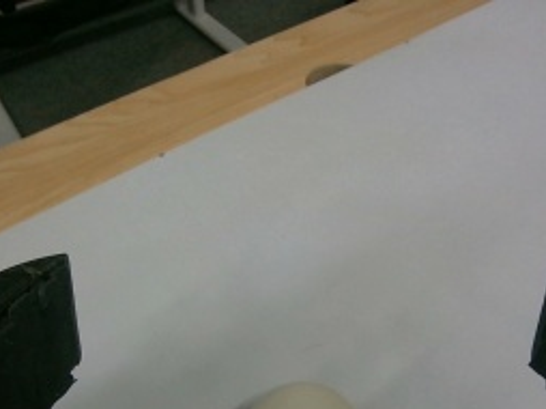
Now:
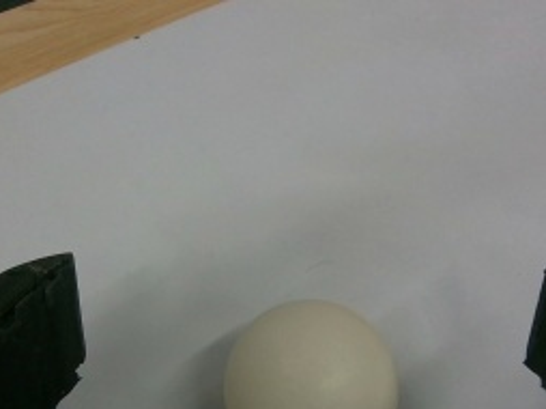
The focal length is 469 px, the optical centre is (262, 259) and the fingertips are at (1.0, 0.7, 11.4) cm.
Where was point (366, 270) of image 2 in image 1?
[352, 352]
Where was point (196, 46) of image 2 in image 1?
[211, 161]
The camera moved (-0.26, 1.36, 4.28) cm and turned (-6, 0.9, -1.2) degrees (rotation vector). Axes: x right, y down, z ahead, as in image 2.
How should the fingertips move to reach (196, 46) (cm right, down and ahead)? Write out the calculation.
Match in image 1: (211, 161)
Lens distortion: small
With the camera's turn undone = (211, 161) rotated by (6, -0.9, 1.2) degrees = (205, 107)
Disparity in y = 107 - 46 = 61 px
Pixels from centre = 107 - 259 = -152 px
Depth = (focal length * move down - pixels from centre * move ahead) / disparity = (469 * 1.36 - (-152) * 4.28) / 61 = (637.84 - (-650.56)) / 61 = 1288.4 / 61 = 21.1 cm
Right of the camera = (x - centre x) * depth / focal length = (196 - 262) * 21.1 / 469 = -3.0 cm
Down from the camera = (y - centre y) * depth / focal length = (46 - 259) * 21.1 / 469 = -9.6 cm
From the fingertips = (right, down, depth) - fingertips = (-3.0, -9.6, 21.1) - (1.0, 0.7, 11.4) = (-4.0, -10.3, 9.7) cm
Between the fingers? no
